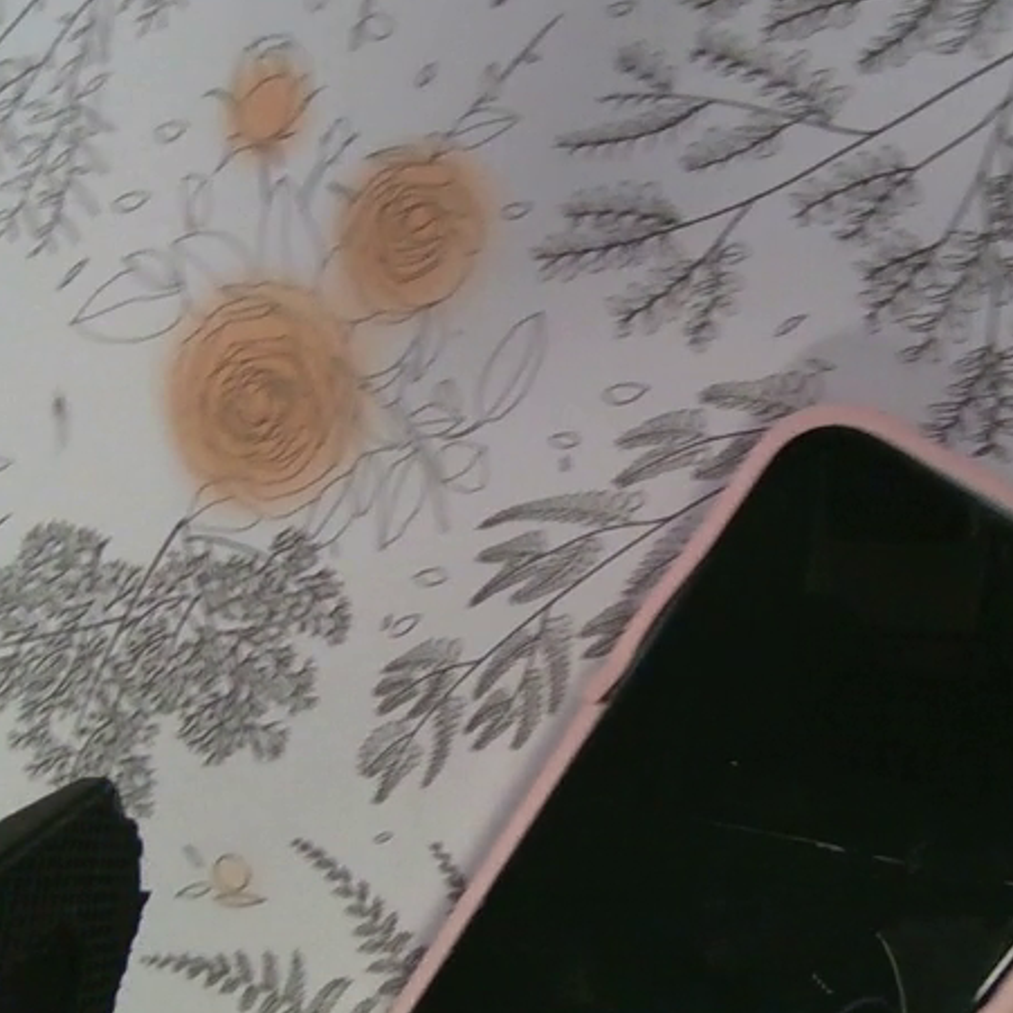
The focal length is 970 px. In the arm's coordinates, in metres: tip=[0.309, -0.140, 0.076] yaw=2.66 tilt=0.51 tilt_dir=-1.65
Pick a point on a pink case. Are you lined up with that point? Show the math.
Pink case: at (953, 466)
Going straight down, the gripper lands at: (705, 721)
Error right in the image ≈ 0.036 m
Error up in the image ≈ 0.038 m
Image right, in the arm's axes = (cos(yaw), sin(yaw)) = (cos(2.66), sin(2.66)) = (-0.886, 0.463)
Image up, in the arm's axes = (-sin(yaw), cos(yaw)) = (-0.463, -0.886)
Move = error right * image right + error up * image up = 0.036 * (-0.886, 0.463) + 0.038 * (-0.463, -0.886) = (-0.049, -0.017) m
Target = tip + move = (0.309, -0.140) + (-0.049, -0.017) = (0.260, -0.157) m
Length of the move = sqrt((-0.049)^2 + (-0.017)^2) = 0.052 m
Lined up (within 0.02 m)? 0.052 >= 0.02, so no
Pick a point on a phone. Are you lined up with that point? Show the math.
Phone: at (787, 852)
Going straight down, the gripper lands at: (705, 721)
Error right in the image ≈ 0.012 m
Error up in the image ≈ -0.021 m
Image right, in the arm's axes = (cos(yaw), sin(yaw)) = (cos(2.66), sin(2.66)) = (-0.886, 0.463)
Image up, in the arm's axes = (-sin(yaw), cos(yaw)) = (-0.463, -0.886)
Move = error right * image right + error up * image up = 0.012 * (-0.886, 0.463) + (-0.021) * (-0.463, -0.886) = (-0.001, 0.024) m
Target = tip + move = (0.309, -0.140) + (-0.001, 0.024) = (0.308, -0.116) m
Length of the move = sqrt((-0.001)^2 + 0.024^2) = 0.024 m
Lined up (within 0.02 m)? 0.024 >= 0.02, so no
